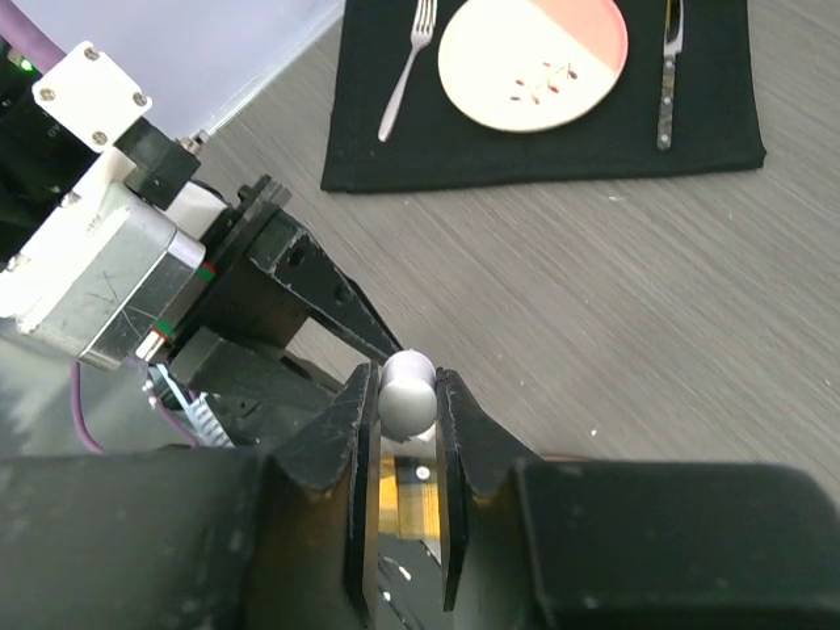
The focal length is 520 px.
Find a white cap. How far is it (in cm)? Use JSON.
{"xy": [407, 387], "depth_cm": 12.6}
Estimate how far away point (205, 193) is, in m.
0.173
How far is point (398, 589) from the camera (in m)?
0.481
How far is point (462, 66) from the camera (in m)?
0.592
